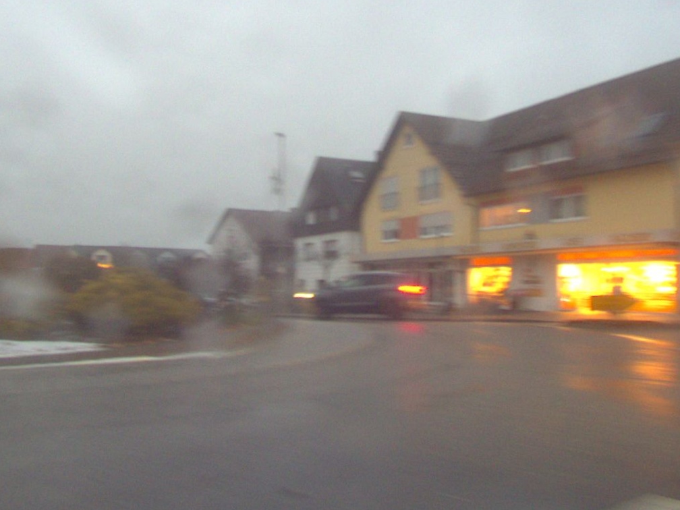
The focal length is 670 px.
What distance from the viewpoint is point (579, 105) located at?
3867 centimetres

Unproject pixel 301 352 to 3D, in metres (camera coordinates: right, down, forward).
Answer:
(-0.67, 1.64, 11.63)

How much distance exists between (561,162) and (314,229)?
85.1 ft

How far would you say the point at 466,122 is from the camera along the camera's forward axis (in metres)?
46.3

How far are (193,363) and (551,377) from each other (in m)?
5.04

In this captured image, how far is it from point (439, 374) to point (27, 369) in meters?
5.96

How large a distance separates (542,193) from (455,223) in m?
6.50

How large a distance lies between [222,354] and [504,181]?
2786 centimetres

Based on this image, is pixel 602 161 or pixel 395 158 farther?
pixel 395 158

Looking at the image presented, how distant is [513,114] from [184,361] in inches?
1494

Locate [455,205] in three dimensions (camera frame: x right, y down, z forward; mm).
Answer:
(6524, -2751, 40042)

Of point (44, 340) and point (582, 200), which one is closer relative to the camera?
point (44, 340)

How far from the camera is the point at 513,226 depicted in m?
36.3

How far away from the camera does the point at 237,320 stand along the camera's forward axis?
14992 millimetres

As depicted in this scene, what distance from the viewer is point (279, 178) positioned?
103ft

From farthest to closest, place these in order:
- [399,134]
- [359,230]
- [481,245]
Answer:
1. [359,230]
2. [399,134]
3. [481,245]

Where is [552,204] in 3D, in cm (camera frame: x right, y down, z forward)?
(1013, -236, 3429)

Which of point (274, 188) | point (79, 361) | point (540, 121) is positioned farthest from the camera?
point (540, 121)

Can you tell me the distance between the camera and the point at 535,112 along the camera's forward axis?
41871 mm

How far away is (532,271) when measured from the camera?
3499 centimetres

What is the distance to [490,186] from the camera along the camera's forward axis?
122ft

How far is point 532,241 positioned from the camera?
3342 cm

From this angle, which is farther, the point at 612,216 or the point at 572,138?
the point at 572,138
